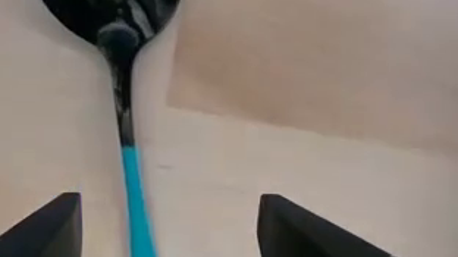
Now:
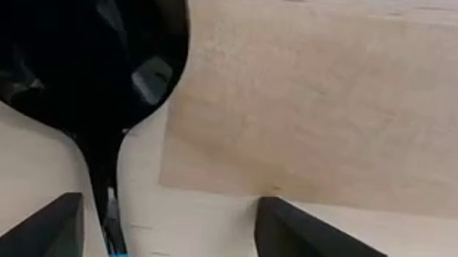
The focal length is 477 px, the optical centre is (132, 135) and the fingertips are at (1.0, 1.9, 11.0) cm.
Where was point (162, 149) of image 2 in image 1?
[170, 76]
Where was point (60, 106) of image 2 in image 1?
[93, 13]
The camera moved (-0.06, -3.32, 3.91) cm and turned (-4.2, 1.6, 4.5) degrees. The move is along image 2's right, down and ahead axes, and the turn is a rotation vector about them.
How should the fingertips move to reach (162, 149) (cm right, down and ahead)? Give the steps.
Match in image 1: (170, 76)
Lens distortion: small
Corrected for the turn = (170, 76) rotated by (4.2, -1.6, -4.5) degrees = (151, 38)
Parallax in y = 38 − 149 = -111 px
Pixels from centre = 38 − 135 = -97 px
Depth = (focal length × move down − pixels from centre × move ahead) / parallax = (477 × (-3.32) − (-97) × 3.91) / (-111) = (-1583.64 − (-379.27)) / (-111) = -1204.37 / (-111) = 10.9 cm
Right of the camera = (x − centre x) × depth / focal length = (162 − 132) × 10.9 / 477 = 0.7 cm
Down from the camera = (y − centre y) × depth / focal length = (149 − 135) × 10.9 / 477 = 0.3 cm
From the fingertips = (right, down, depth) − fingertips = (0.7, 0.3, 10.9) − (1.0, 1.9, 11.0) = (-0.3, -1.6, -0.1) cm
Would the fingertips close on that exact spot? maybe
